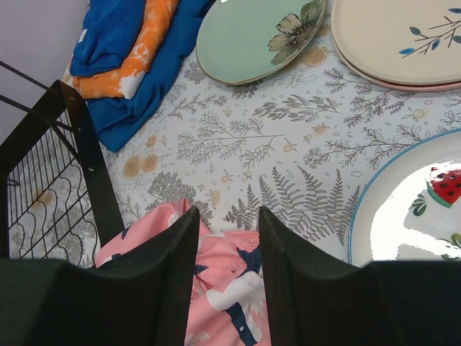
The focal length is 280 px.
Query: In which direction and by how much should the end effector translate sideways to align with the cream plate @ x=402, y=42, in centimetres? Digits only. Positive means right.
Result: 17.5
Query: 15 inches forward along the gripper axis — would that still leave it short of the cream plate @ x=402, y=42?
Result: No
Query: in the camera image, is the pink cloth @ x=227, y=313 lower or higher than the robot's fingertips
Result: Lower
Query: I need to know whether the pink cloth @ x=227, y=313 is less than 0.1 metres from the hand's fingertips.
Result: No
